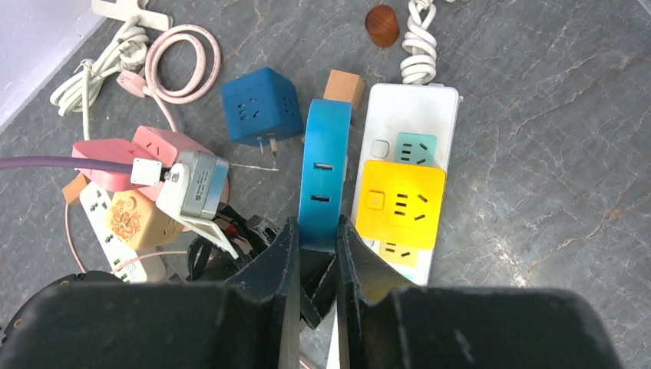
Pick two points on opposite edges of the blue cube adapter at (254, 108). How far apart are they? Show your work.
Actual span ≈ 7.8 cm
Endpoints: (225, 116), (297, 98)
Span in the image = √((297 - 225)² + (116 - 98)²) = 74 px
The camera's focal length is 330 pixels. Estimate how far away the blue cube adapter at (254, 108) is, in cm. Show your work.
Depth = focal length × actual span / span in the image = 330 × 7.8 / 74 = 34.8 cm
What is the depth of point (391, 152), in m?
0.30
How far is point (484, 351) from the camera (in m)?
0.03
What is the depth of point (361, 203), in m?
0.25
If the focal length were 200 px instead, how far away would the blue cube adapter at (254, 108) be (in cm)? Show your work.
Depth = focal length × actual span / span in the image = 200 × 7.8 / 74 = 21.1 cm
